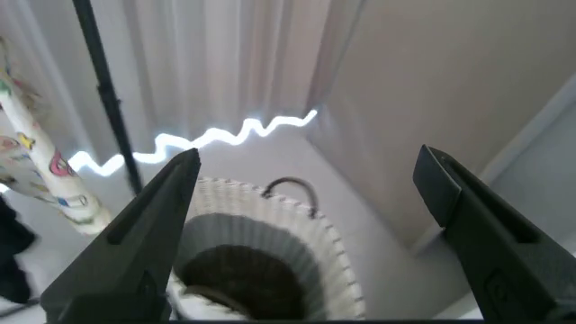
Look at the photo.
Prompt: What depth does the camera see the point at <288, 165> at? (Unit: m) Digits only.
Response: 1.45

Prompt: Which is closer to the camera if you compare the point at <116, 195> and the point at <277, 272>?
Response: point at <277, 272>

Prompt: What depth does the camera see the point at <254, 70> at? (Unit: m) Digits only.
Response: 1.32

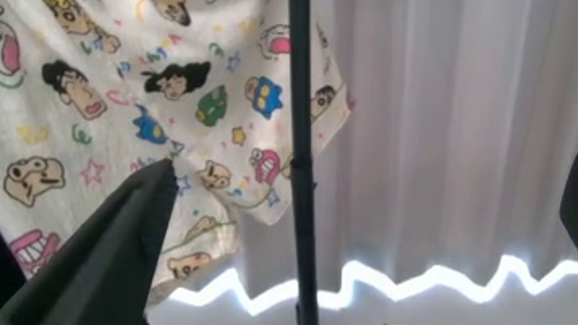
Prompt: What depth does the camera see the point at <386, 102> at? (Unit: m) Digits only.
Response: 1.21

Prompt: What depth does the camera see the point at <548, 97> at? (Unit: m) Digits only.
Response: 1.19

